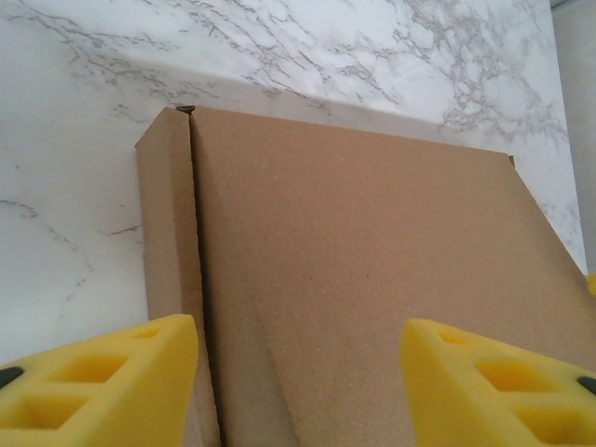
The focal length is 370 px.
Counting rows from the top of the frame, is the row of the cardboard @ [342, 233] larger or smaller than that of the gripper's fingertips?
smaller
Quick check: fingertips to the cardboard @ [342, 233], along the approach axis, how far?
6.1 centimeters
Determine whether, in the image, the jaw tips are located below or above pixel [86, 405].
above
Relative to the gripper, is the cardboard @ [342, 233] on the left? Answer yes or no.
no
